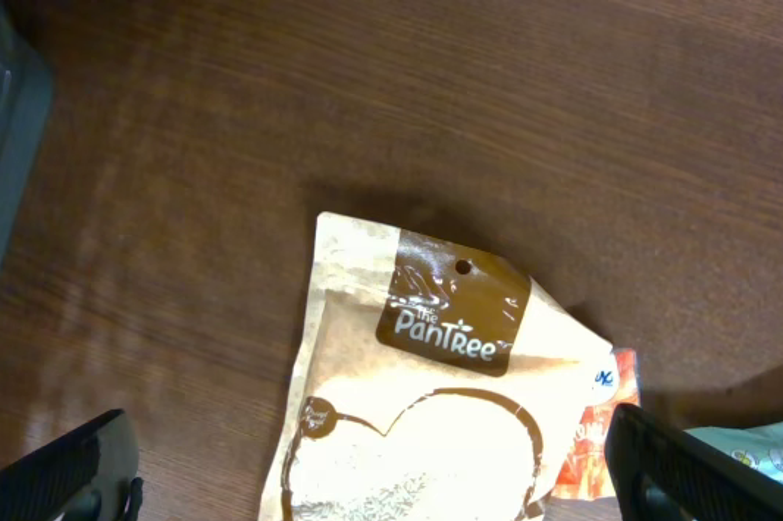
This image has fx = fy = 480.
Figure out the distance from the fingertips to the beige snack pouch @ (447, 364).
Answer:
around 156mm
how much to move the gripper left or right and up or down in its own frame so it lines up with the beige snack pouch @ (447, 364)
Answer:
38mm right, then 81mm down
